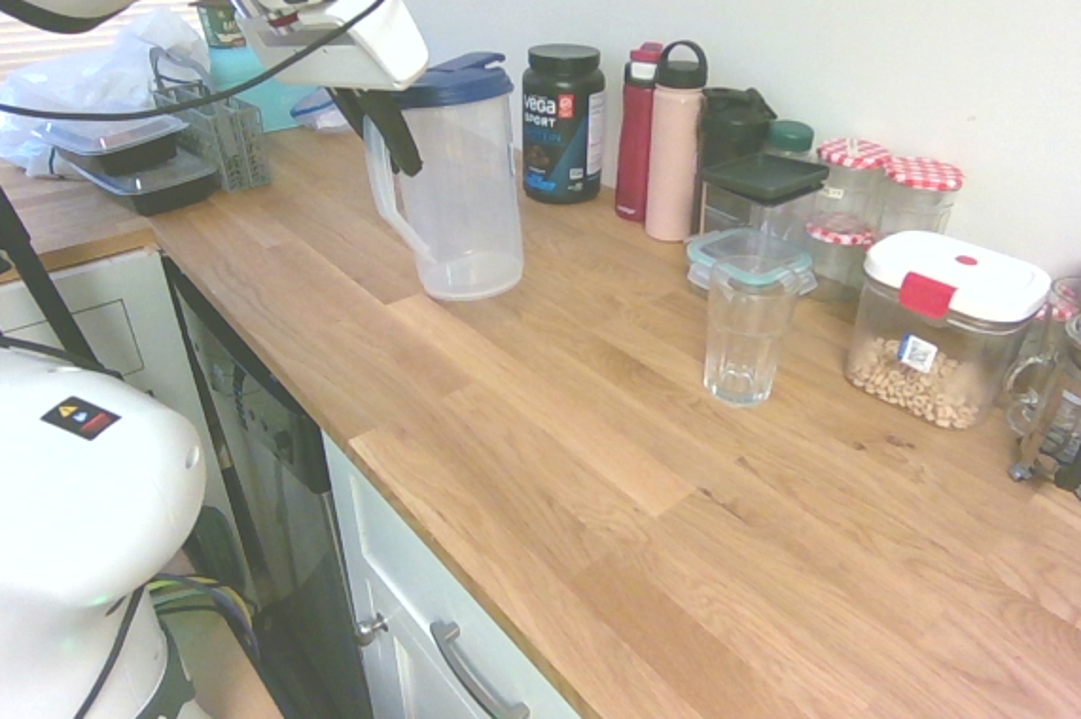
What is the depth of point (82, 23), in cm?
50.5
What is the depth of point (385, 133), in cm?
62.9
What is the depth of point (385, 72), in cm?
53.7
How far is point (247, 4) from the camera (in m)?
0.538
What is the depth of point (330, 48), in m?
0.563
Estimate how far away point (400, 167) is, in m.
0.657
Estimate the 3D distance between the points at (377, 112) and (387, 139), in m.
0.025
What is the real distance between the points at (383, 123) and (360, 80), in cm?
5.8
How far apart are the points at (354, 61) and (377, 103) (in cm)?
6.0
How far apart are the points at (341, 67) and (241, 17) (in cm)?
11.8
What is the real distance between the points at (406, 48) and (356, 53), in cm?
3.9
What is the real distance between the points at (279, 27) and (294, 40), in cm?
3.4
